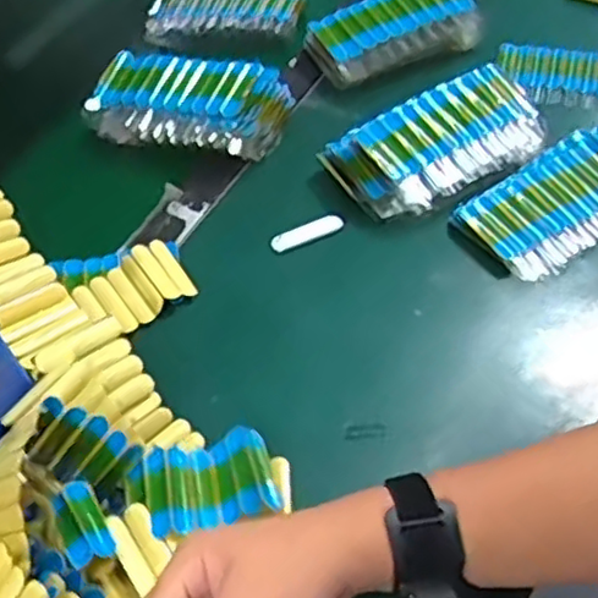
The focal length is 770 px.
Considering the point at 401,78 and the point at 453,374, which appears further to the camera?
the point at 401,78

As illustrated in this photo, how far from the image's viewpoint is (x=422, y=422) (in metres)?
0.60

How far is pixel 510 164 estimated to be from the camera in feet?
2.13

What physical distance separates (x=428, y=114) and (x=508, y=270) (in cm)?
15.6

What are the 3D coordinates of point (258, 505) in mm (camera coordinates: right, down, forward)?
(-24, 123, 458)

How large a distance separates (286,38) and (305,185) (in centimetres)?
21.7

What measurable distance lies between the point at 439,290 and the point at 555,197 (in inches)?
4.86

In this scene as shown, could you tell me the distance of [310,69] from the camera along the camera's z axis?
77.3 centimetres

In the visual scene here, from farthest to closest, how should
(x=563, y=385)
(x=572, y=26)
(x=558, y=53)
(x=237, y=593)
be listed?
(x=572, y=26)
(x=558, y=53)
(x=563, y=385)
(x=237, y=593)

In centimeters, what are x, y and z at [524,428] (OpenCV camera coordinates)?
(17.0, 9.8, 58.1)

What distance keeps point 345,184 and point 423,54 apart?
0.17 m

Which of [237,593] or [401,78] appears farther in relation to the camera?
[401,78]

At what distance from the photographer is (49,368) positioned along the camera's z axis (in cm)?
51.2

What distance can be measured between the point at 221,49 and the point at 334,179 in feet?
0.87

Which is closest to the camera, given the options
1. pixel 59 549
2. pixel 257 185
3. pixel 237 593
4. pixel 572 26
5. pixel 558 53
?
pixel 237 593

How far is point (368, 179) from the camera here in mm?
637

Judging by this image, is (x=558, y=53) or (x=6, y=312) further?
(x=558, y=53)

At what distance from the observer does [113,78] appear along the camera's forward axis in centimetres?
71.7

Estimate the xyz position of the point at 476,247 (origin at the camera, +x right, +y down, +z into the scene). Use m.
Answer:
(0.140, -0.041, 0.610)

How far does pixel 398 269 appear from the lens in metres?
0.61

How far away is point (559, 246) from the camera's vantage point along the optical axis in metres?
0.60

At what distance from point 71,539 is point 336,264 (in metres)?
0.29

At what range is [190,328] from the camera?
0.61 meters
